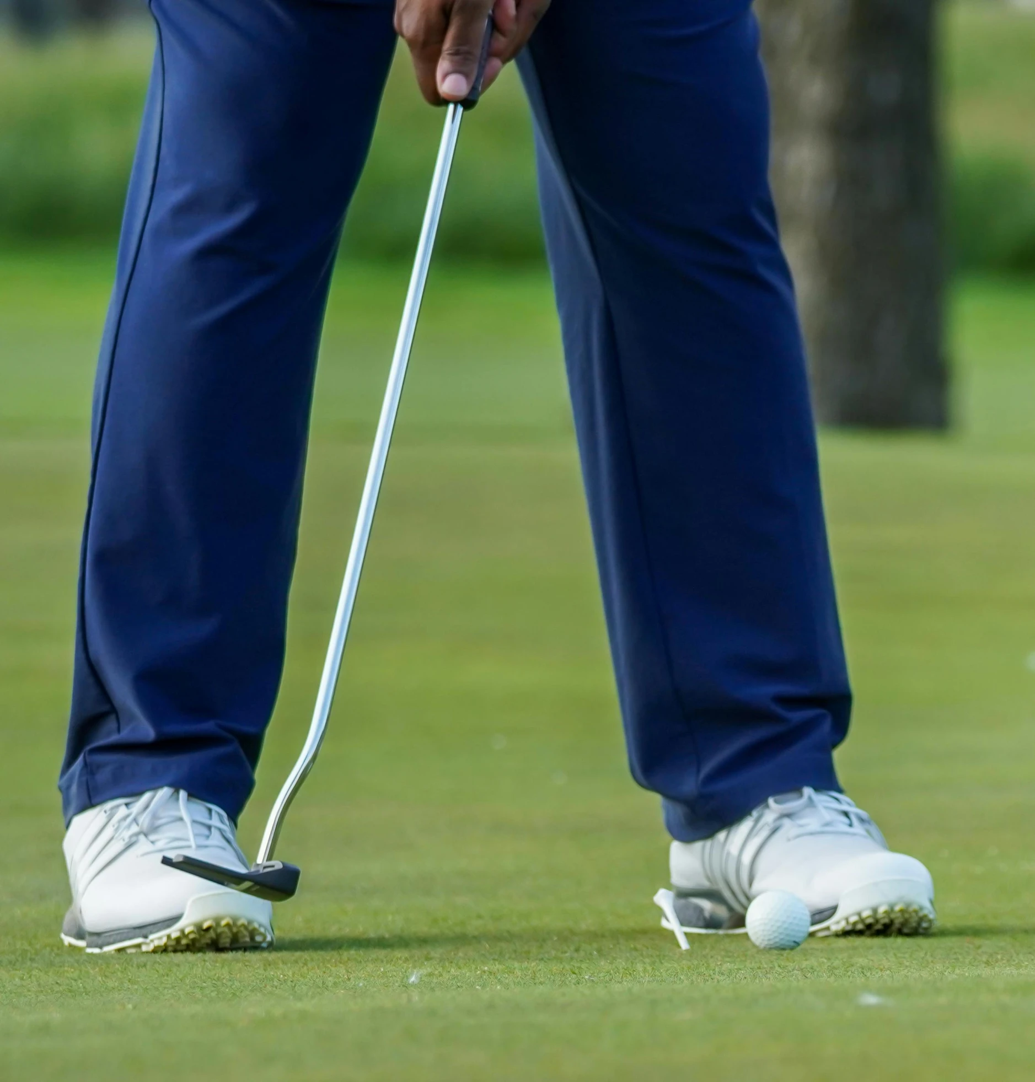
- gripper opening for the white golf shoe seen at [799, 867] (cm): 10
- the white golf ball seen at [777, 921] width estimate (cm): 4
- distance from camera to the black club grip (cm): 253
